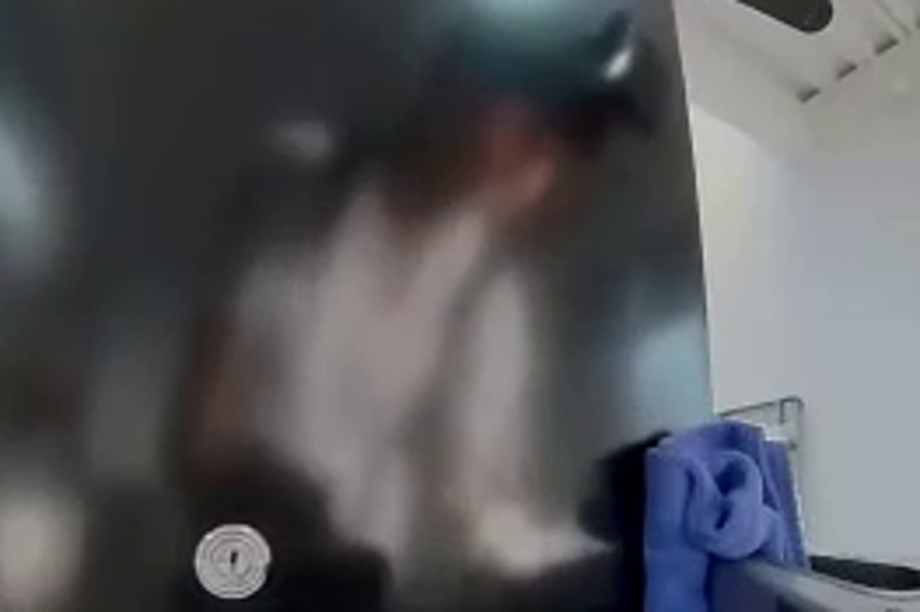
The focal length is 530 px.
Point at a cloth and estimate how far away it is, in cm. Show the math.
Pixel: (718, 484)
Edges: (645, 538), (799, 538)
Size in the image = 799 - 645 = 154 px
Real size ~ 5.9 cm
Distance from the camera = focal length * real size / size in the image = 530 * 5.9 / 154 = 20.3 cm
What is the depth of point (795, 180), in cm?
260.0
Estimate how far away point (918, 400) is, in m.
1.984
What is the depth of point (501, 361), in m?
0.204
